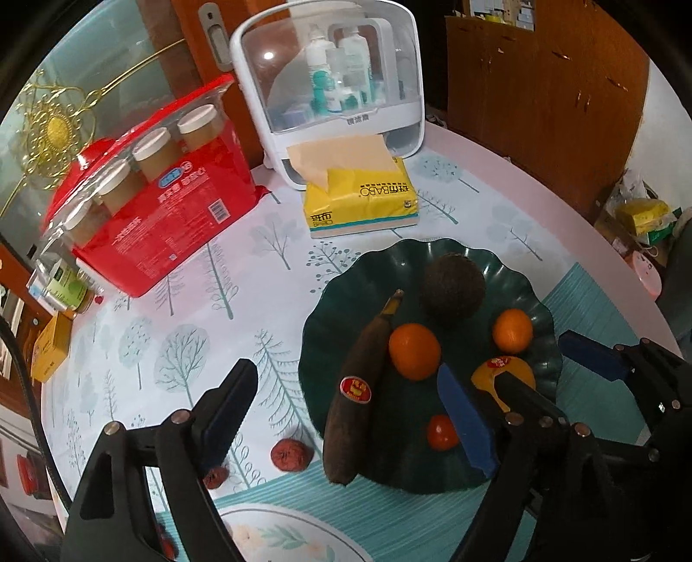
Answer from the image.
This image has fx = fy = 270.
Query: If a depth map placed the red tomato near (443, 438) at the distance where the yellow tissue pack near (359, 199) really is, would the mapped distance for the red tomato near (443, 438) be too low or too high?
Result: too high
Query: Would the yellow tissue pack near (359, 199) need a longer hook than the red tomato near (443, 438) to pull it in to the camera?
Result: yes
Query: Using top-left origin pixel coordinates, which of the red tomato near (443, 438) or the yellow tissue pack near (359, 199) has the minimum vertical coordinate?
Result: the yellow tissue pack
